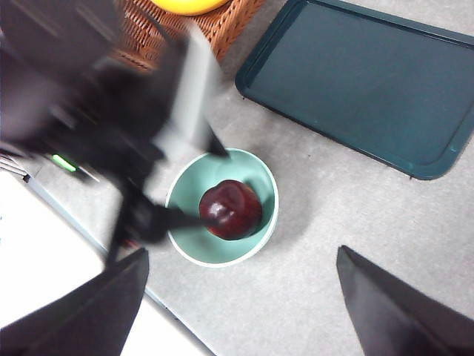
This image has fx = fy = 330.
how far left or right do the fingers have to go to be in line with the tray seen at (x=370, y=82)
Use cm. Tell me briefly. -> Roughly 14.2 cm right for the tray.
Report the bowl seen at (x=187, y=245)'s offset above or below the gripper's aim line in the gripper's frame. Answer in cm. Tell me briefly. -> Move the gripper 11.6 cm down.
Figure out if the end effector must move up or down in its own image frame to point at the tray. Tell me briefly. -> Direction: up.
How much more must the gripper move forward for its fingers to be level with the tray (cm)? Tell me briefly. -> 28.2 cm along the approach axis.
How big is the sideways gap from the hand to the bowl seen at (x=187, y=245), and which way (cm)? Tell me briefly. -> Roughly 5.7 cm left for the bowl.
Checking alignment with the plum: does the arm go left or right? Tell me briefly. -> Left, that's it.
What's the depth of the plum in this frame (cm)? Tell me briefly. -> Close to 31.8 cm.
